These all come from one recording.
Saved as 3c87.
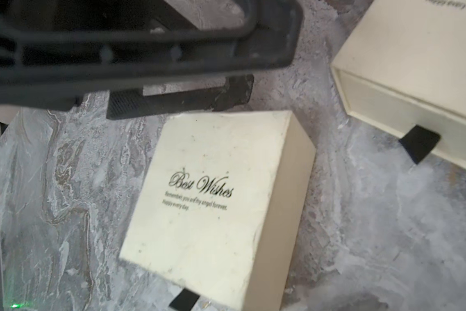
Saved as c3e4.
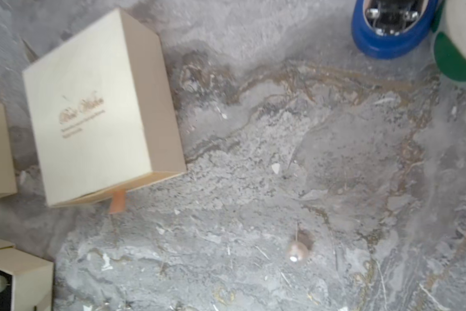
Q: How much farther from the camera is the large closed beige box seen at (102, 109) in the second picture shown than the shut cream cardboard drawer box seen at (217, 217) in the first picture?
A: 5.2 centimetres
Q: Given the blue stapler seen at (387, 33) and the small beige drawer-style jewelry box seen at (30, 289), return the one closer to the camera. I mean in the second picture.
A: The blue stapler
